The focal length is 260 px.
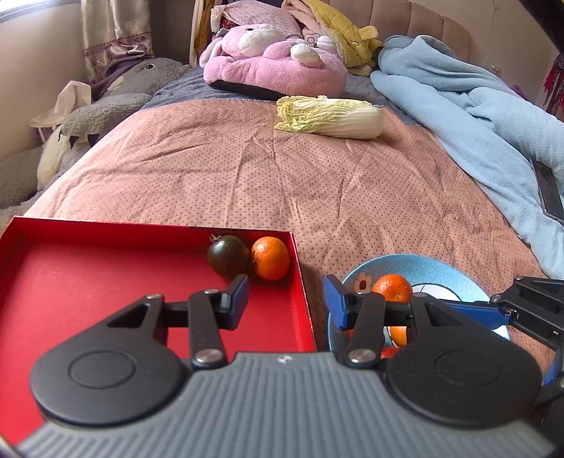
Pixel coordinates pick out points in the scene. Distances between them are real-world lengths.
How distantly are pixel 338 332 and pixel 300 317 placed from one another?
3.3cm

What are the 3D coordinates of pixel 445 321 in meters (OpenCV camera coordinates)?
(0.055, 0.036, 0.074)

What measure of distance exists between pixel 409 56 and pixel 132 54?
1.27 metres

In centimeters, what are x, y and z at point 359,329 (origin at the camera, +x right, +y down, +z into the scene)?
(2.3, 3.5, 7.4)

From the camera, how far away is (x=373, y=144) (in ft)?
1.54

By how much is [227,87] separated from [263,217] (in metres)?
0.43

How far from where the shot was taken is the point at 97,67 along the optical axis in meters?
0.97

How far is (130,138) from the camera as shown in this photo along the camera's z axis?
0.37 metres

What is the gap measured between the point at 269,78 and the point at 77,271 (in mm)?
510

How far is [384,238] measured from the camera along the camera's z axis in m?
0.30

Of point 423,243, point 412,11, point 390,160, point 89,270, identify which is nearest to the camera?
point 89,270

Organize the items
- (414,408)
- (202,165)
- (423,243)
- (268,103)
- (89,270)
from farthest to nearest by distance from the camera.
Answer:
(268,103)
(202,165)
(423,243)
(89,270)
(414,408)

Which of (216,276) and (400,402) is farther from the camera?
(216,276)

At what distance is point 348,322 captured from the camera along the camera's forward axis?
10.1cm

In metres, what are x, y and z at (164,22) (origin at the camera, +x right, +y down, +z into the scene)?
(-0.809, -1.298, 1.243)

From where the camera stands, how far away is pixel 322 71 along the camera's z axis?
1.664 ft

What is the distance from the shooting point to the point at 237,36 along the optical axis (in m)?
0.55

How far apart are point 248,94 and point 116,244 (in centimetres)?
46.3

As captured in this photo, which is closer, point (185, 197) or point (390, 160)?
point (185, 197)

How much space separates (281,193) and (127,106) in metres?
0.72

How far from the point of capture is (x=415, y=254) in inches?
11.10

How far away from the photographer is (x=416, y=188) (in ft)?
1.26

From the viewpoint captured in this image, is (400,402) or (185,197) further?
(185,197)
